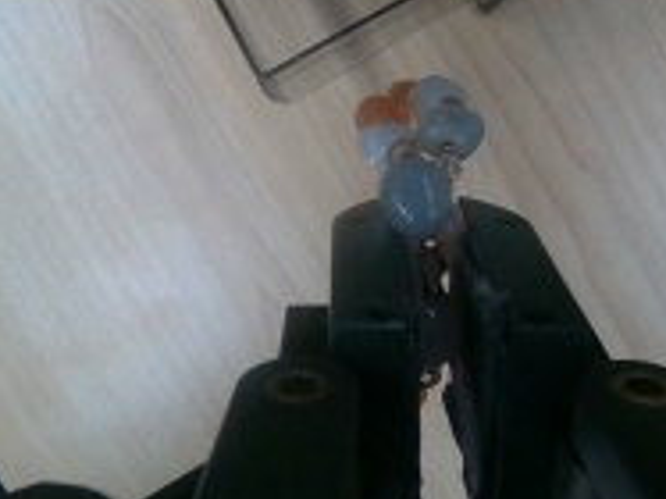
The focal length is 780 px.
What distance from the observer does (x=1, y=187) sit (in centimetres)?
29.5

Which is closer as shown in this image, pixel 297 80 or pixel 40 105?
pixel 297 80

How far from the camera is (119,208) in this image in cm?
29.5

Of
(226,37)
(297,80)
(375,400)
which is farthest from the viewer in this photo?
(226,37)

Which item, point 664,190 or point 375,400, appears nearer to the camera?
point 375,400

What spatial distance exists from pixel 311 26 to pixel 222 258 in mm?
93

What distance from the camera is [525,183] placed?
292 mm

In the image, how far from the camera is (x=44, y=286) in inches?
11.80

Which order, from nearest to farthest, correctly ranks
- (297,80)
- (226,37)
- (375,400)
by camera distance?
(375,400)
(297,80)
(226,37)

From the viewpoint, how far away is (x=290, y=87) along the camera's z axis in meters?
0.223

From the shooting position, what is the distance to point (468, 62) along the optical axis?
286mm

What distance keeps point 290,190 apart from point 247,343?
0.062m

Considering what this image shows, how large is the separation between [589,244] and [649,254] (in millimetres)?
24

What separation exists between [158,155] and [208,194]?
0.024 metres

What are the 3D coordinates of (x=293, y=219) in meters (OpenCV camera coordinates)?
(-0.015, -0.012, 0.295)

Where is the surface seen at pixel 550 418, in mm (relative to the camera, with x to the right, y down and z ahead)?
(23, 18, 80)

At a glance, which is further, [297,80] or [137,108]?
[137,108]

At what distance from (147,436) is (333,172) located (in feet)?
0.414

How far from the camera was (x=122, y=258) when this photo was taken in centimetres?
29.8

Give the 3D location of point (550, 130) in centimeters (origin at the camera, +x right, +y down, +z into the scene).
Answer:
(8.2, -4.5, 28.9)

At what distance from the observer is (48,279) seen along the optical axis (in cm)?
29.9

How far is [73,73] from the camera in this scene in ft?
0.949

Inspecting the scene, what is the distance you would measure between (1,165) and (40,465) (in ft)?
0.387
